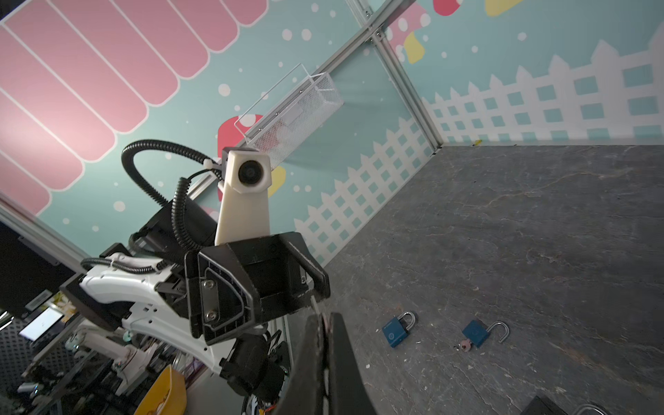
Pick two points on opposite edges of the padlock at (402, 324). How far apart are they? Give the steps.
Physical size ≈ 6.5 cm
Edges: (387, 339), (414, 314)
Apparent size = √((414 − 387)² + (339 − 314)²) = 37 px
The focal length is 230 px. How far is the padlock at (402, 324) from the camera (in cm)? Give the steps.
Distance from the camera = focal length × physical size / apparent size = 230 × 6.5 / 37 = 40.4 cm
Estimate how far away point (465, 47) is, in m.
0.54
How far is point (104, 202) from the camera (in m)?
0.62
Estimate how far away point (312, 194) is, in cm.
76.8
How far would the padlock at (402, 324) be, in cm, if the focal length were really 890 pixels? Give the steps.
Distance from the camera = focal length × physical size / apparent size = 890 × 6.5 / 37 = 156.4 cm
